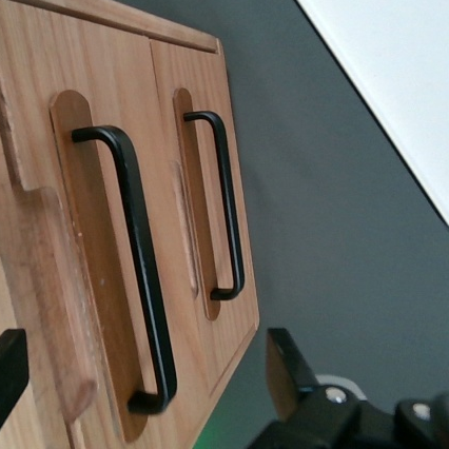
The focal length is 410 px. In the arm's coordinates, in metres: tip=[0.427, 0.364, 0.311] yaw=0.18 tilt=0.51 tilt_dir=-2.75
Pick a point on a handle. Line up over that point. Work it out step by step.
Handle: at (143, 402)
Going straight down, the gripper lands at: (306, 181)
Error right in the picture ≈ -0.038 m
Error up in the picture ≈ -0.088 m
Picture right, in the arm's axes = (cos(yaw), sin(yaw)) = (cos(0.18), sin(0.18)) = (0.984, 0.179)
Picture up, in the arm's axes = (-sin(yaw), cos(yaw)) = (-0.179, 0.984)
Move = error right * picture right + error up * picture up = -0.038 * (0.984, 0.179) + (-0.088) * (-0.179, 0.984) = (-0.022, -0.093) m
Goal = tip + move = (0.427, 0.364) + (-0.022, -0.093) = (0.405, 0.271) m
Length of the move = sqrt((-0.022)^2 + (-0.093)^2) = 0.096 m
Already lined up (within 0.02 m)? 0.096 >= 0.02, so no
